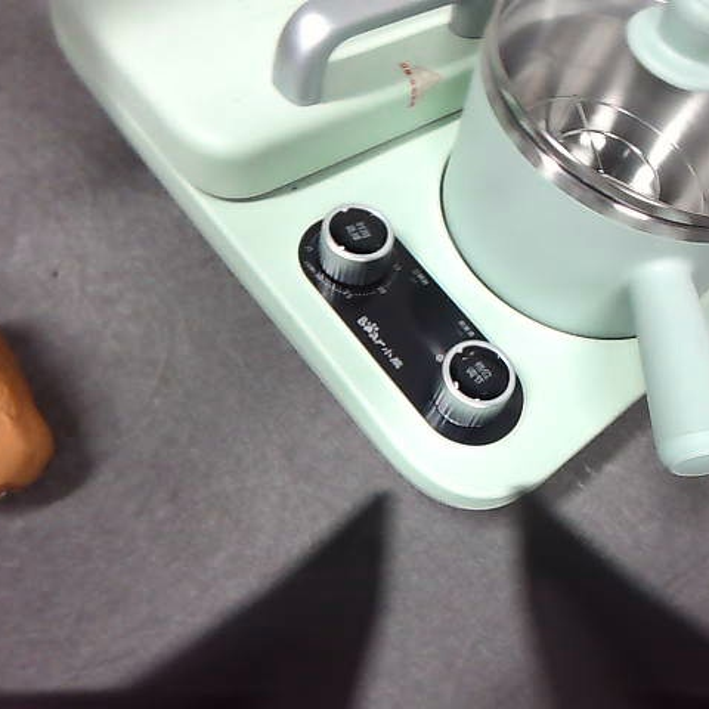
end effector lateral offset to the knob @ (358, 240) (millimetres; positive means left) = 42
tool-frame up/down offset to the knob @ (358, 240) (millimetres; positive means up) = 11
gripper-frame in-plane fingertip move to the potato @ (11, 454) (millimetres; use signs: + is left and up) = 173, -60
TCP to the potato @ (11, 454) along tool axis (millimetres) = 126
